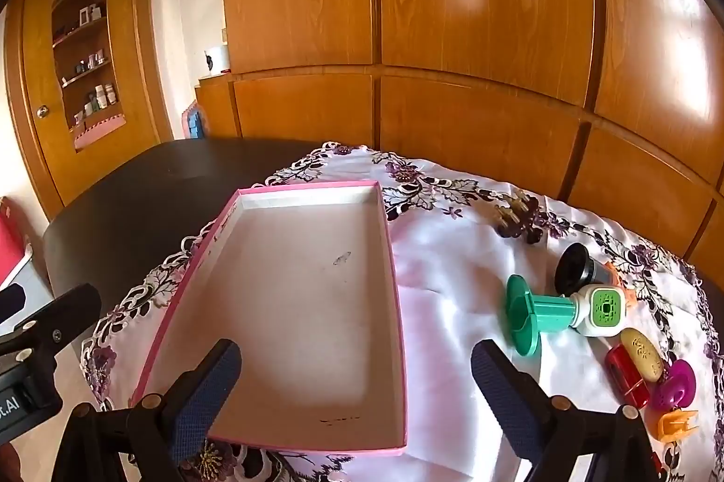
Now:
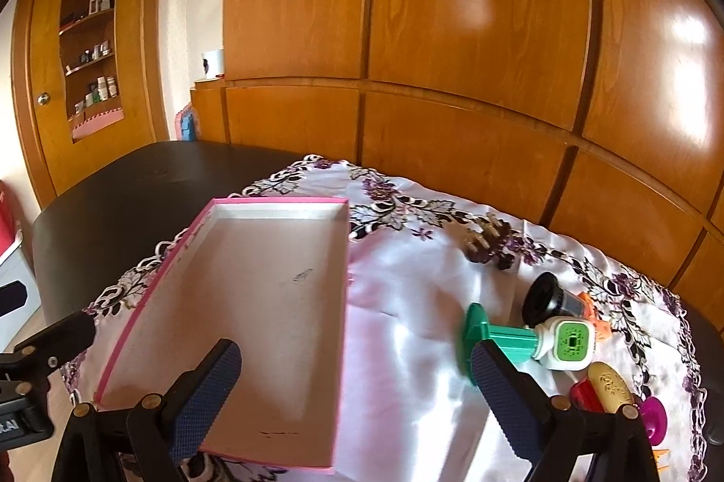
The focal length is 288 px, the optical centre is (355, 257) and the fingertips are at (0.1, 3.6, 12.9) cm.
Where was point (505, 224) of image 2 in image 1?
[532, 199]
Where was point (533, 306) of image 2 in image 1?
[566, 277]
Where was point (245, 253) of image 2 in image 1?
[278, 241]
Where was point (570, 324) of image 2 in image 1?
[603, 291]
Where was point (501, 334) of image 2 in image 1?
[543, 303]
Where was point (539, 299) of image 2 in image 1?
[571, 269]
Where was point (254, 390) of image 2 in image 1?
[306, 378]
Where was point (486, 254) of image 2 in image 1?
[517, 229]
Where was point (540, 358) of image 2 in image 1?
[577, 325]
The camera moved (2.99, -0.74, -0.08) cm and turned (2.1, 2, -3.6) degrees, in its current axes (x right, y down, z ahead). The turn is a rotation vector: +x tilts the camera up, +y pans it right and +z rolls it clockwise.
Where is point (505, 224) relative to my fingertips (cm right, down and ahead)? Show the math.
Same point in image 1: (532, 199)
Lens distortion: too large to triangulate
Depth ≈ 30.0 cm
Right of the camera ≈ 17.4 cm
Down from the camera ≈ -3.8 cm
From the fingertips = (right, down, depth) - fingertips = (17.4, -3.8, 30.0) - (0.1, 3.6, 12.9) = (17.3, -7.4, 17.1) cm
If I closed now, would that point be between the fingertips? no
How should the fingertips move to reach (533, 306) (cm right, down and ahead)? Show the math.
Same point in image 1: (566, 277)
Lens distortion: too large to triangulate
Depth ≈ 25.7 cm
Right of the camera ≈ 18.7 cm
Down from the camera ≈ 5.2 cm
From the fingertips = (right, down, depth) - fingertips = (18.7, 5.2, 25.7) - (0.1, 3.6, 12.9) = (18.6, 1.6, 12.8) cm
If I closed now, would that point be between the fingertips? no
